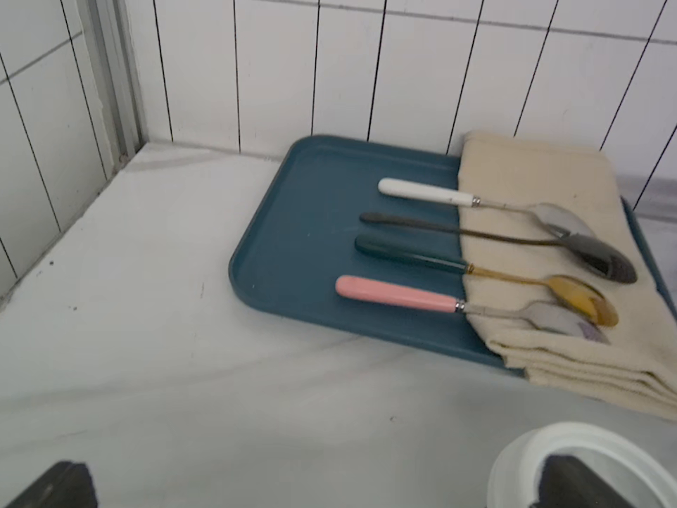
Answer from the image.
### Does the straight-line distance between the gripper's fingertips and the beige cloth at (642, 371) exceed 30 cm? Reply YES or NO.
NO.

### Up or down in the image: which way must the beige cloth at (642, 371) move to reach the dark blue tray at (295, 251)?
Up.

### Moving the beige cloth at (642, 371) toward the dark blue tray at (295, 251): is that a move to the left or to the right in this view?
Left.

### Is it true that advancing the gripper 20 cm would make its fingertips undershoot the dark blue tray at (295, 251)? Reply YES or NO.
YES.

